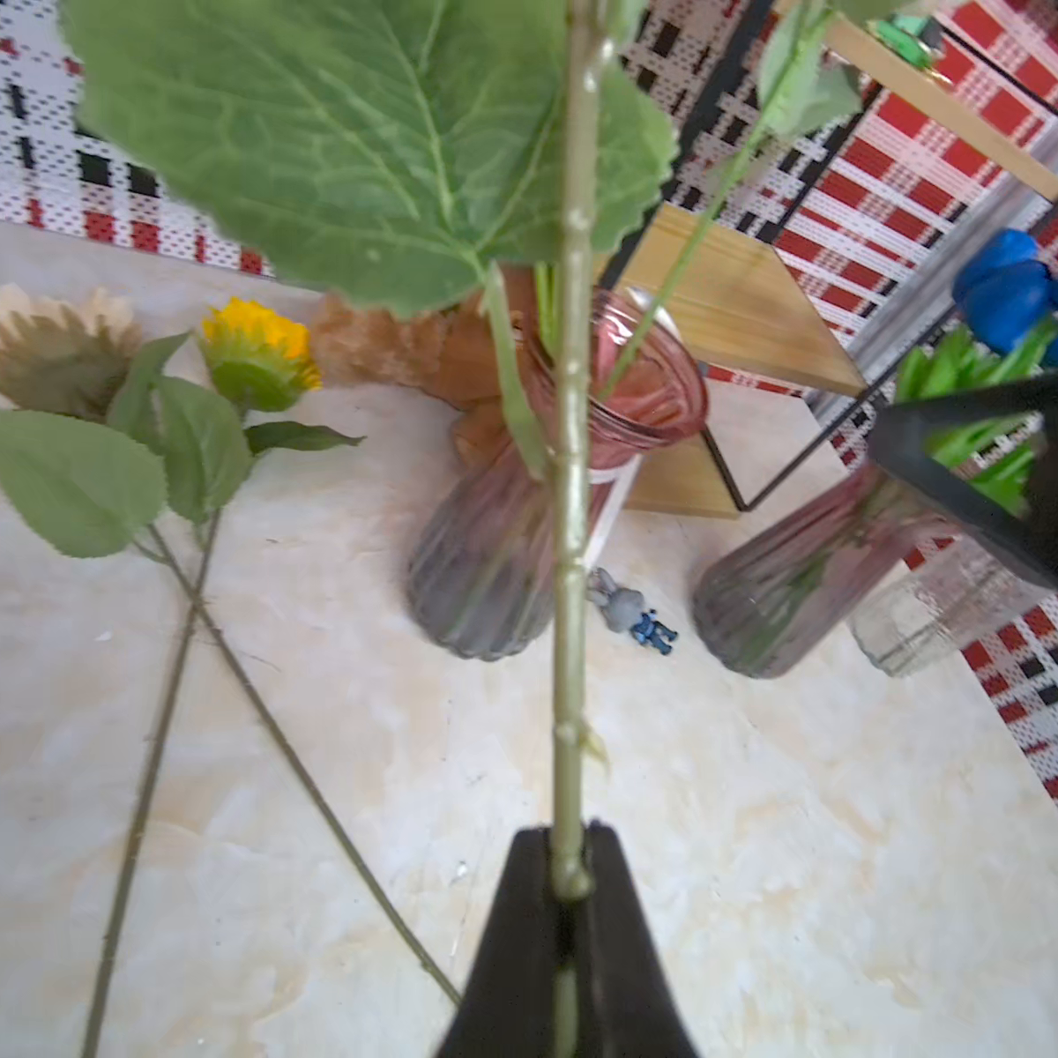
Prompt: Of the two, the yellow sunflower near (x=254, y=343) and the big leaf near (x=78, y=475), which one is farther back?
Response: yellow sunflower

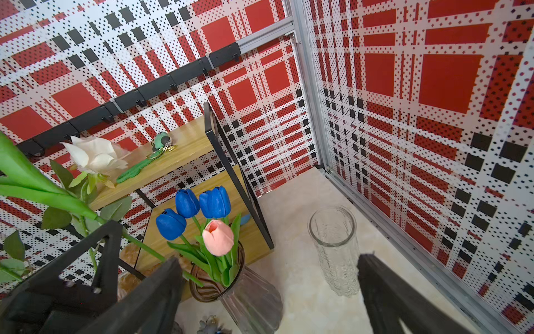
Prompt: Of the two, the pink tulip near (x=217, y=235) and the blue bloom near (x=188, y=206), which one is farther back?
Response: blue bloom

